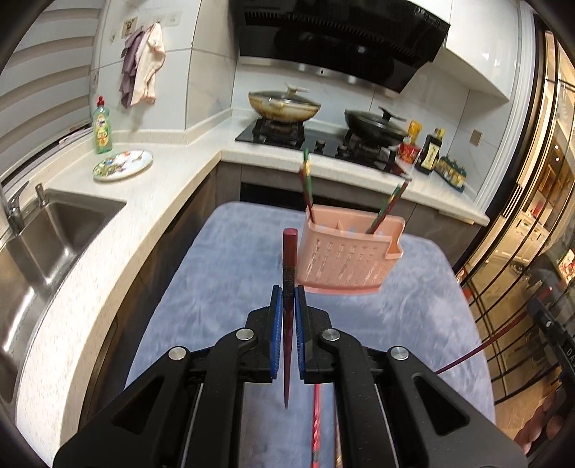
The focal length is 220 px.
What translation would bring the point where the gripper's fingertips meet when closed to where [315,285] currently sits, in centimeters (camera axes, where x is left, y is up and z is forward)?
(-5.1, -5.9, 26.6)

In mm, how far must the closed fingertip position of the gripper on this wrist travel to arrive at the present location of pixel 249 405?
227

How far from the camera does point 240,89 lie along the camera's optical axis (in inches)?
40.96

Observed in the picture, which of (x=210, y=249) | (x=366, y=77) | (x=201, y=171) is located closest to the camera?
(x=210, y=249)

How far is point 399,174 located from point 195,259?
848mm

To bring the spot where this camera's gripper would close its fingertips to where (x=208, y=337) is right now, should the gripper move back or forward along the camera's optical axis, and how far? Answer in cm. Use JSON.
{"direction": "forward", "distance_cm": 16.8}

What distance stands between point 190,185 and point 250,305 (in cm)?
33.7

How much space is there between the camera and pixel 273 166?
0.729 m

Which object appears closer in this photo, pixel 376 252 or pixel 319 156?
pixel 376 252

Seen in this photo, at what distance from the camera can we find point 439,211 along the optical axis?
0.812 meters

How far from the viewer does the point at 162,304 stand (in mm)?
322

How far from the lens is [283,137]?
875 millimetres

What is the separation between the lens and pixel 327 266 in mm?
363

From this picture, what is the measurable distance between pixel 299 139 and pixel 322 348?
3.075 ft

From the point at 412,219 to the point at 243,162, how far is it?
2.391 ft

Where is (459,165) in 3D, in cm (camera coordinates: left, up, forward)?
(-101.5, 40.6, 97.5)

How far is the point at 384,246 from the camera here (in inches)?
13.15

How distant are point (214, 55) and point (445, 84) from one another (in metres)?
1.318

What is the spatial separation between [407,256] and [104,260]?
67.1cm

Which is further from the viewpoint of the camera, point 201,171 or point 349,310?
point 201,171

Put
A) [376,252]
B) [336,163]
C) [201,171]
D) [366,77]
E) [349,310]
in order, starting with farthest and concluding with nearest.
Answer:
1. [366,77]
2. [336,163]
3. [201,171]
4. [349,310]
5. [376,252]

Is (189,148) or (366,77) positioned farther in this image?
(366,77)

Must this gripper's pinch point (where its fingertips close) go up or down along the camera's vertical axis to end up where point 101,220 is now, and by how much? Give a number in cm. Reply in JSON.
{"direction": "up", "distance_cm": 6.2}

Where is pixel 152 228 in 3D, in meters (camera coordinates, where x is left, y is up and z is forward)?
(0.255, 0.011, 0.361)

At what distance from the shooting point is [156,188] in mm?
457

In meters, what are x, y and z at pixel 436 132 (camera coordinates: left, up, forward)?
(-0.774, 0.527, 0.877)

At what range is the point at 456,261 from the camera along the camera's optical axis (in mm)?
1027
